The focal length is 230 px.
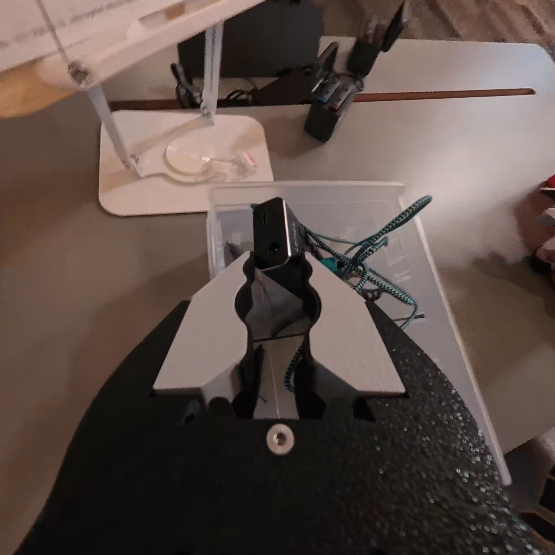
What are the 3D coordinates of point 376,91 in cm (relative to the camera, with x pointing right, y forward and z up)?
(19.3, 45.4, 36.3)

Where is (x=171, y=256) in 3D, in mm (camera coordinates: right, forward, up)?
(-132, 289, 26)

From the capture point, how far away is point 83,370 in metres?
0.239

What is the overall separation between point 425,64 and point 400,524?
0.757m

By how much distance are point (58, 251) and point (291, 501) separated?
348mm

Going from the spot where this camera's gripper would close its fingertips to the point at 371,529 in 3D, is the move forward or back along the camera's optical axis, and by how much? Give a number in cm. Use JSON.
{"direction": "back", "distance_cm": 11.3}

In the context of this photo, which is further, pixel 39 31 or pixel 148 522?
pixel 39 31

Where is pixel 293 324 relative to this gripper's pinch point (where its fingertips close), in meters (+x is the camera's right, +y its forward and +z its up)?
(0.019, 0.137, -0.074)

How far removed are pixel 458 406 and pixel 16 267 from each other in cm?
38.9

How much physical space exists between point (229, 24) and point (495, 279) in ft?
1.933

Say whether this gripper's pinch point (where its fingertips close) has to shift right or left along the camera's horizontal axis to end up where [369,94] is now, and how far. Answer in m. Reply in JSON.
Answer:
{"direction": "right", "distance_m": 0.178}

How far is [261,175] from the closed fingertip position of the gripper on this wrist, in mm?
237

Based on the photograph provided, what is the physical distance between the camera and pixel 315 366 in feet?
0.230

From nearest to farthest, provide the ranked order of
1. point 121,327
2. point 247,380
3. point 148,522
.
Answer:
point 148,522 < point 247,380 < point 121,327

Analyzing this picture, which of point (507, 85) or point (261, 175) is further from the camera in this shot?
point (507, 85)

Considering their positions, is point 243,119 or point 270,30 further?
point 270,30

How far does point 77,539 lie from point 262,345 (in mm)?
243

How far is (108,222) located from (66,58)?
0.586 ft

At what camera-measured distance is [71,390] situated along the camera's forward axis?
0.232 metres

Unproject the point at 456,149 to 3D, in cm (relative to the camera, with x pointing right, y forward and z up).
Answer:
(34.3, 44.6, 24.6)

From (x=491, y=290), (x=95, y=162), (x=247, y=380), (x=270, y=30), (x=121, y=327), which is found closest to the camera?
(x=247, y=380)

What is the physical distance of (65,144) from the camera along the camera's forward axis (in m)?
0.308

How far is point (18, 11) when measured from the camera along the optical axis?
125mm

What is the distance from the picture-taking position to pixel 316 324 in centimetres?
8.3

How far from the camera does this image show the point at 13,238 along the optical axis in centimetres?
26.3

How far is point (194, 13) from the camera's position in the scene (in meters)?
0.176

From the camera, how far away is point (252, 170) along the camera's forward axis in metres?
0.343
